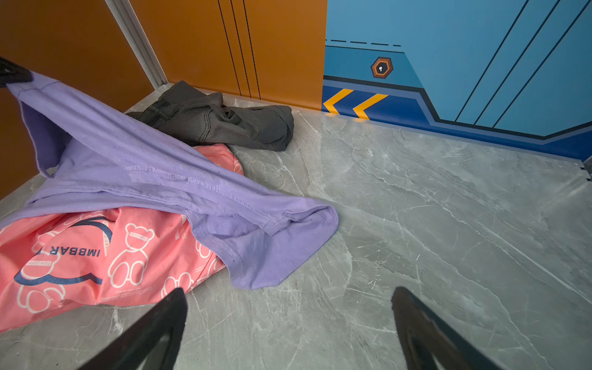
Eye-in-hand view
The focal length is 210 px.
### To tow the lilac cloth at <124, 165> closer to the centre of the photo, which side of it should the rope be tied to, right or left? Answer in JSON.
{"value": "right"}

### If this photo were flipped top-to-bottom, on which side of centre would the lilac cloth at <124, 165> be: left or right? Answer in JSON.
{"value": "left"}

